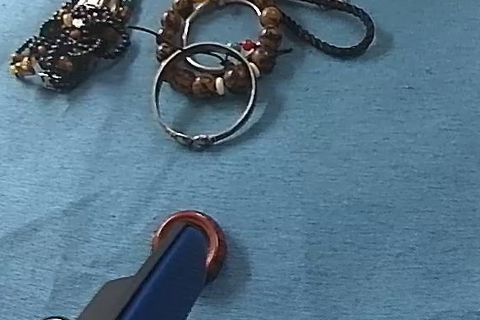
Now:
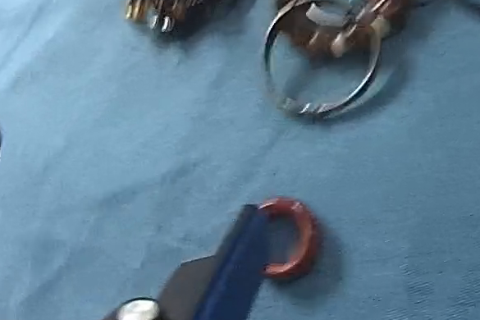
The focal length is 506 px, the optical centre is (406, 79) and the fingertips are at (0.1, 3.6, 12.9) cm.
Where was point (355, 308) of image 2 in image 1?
[264, 299]
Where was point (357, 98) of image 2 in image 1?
[239, 127]
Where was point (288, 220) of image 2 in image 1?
[198, 228]
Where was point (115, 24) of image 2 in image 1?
out of view
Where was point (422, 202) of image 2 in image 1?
[308, 202]
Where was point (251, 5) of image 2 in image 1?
[133, 57]
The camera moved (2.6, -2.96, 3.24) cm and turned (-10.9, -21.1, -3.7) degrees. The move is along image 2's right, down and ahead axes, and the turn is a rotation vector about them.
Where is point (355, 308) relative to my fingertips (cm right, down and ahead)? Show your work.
In image 1: (264, 299)
Lens distortion: noticeable, but triangulation still works here
Corrected for the turn = (264, 299) rotated by (10.9, 21.1, 3.7) degrees = (447, 183)
Disparity in y = 183 − 308 = -125 px
Pixels from centre = 183 − 79 = 104 px
Depth = (focal length × move down − pixels from centre × move ahead) ÷ disparity = (506 × (-2.96) − 104 × 3.24) ÷ (-125) = (-1497.76 − 336.96) ÷ (-125) = -1834.72 ÷ (-125) = 14.7 cm
Right of the camera ≈ -1.6 cm
Down from the camera ≈ 7.2 cm
Offset = (right, down, depth) − fingertips = (-1.6, 7.2, 14.7) − (0.1, 3.6, 12.9) = (-1.7, 3.6, 1.8) cm
Between the fingers? no
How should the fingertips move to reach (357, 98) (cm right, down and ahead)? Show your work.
In image 1: (239, 127)
Lens distortion: too large to triangulate
Depth ≈ 18.5 cm
Right of the camera = (x − centre x) × depth ÷ focal length = (357 − 406) × 18.5 ÷ 506 = -1.8 cm
Down from the camera = (y − centre y) × depth ÷ focal length = (98 − 79) × 18.5 ÷ 506 = 0.7 cm
Offset = (right, down, depth) − fingertips = (-1.8, 0.7, 18.5) − (0.1, 3.6, 12.9) = (-1.9, -2.9, 5.6) cm
Between the fingers? no
